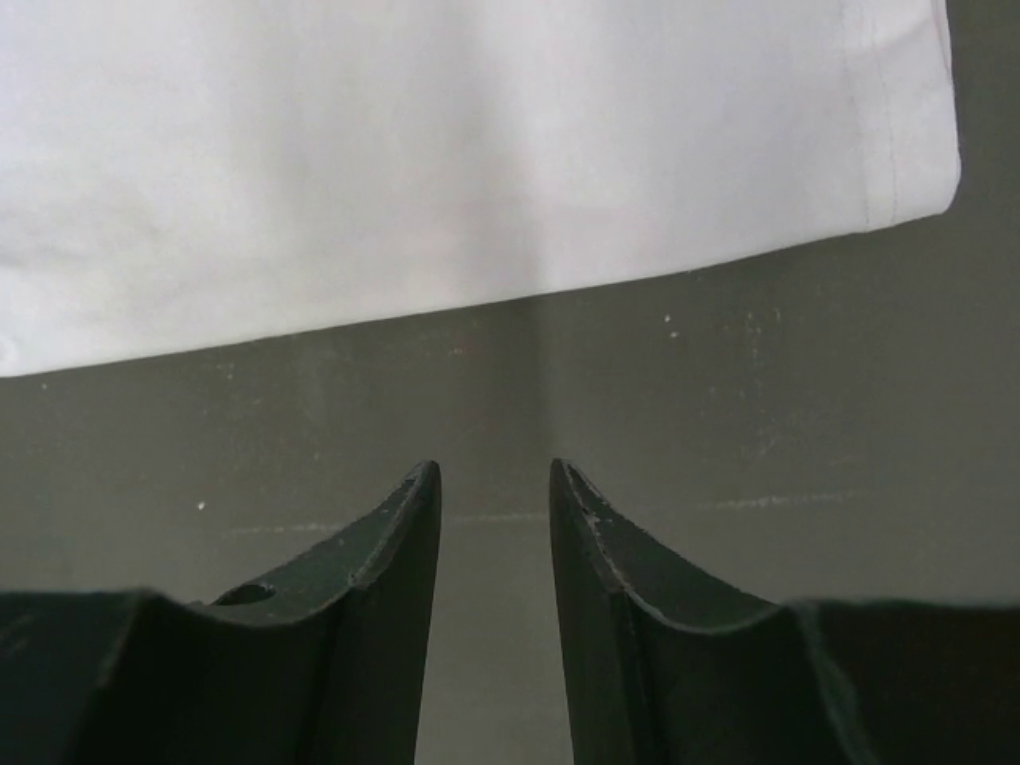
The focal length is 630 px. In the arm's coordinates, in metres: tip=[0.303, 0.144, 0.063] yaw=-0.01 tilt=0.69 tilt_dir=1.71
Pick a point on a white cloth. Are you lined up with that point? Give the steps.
White cloth: pixel (228, 171)
Going straight down, the gripper lands at: (515, 421)
Gap right in the picture ≈ -0.088 m
Gap up in the picture ≈ 0.075 m
Picture right, in the arm's axes = (cos(yaw), sin(yaw)) = (cos(-0.01), sin(-0.01)) = (1.000, -0.010)
Picture up, in the arm's axes = (-sin(yaw), cos(yaw)) = (0.010, 1.000)
Move = gap right × picture right + gap up × picture up = -0.088 × (1.000, -0.010) + 0.075 × (0.010, 1.000) = (-0.087, 0.076) m
New position = tip + move = (0.303, 0.144) + (-0.087, 0.076) = (0.216, 0.220) m
Length of the move = √((-0.087)² + 0.076²) = 0.116 m
Lined up (within 0.02 m)? 0.116 ≥ 0.02, so no
